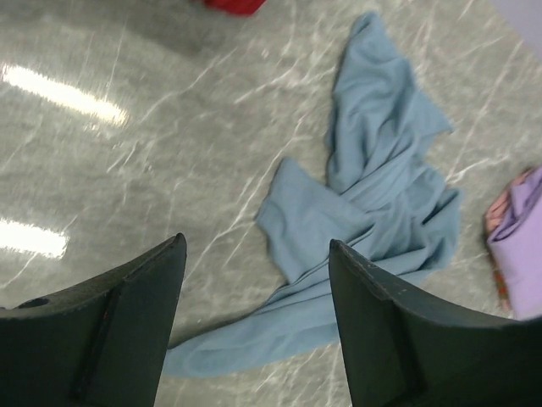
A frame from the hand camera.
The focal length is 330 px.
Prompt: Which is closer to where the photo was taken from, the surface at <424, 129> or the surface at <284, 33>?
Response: The surface at <284, 33>

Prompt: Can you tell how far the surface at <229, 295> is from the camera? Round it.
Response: 40 cm

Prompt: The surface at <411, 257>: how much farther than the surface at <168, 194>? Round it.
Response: 10 cm

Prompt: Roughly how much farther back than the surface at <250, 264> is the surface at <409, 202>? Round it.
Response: 7 cm

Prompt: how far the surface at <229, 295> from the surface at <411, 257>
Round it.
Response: 24 cm

